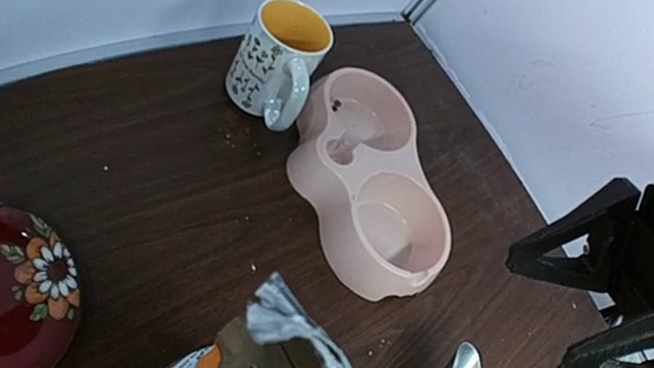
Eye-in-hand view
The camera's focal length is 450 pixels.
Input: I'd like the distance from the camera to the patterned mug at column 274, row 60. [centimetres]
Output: Depth: 43.8cm.
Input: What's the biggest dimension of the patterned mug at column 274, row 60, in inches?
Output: close to 5.5in
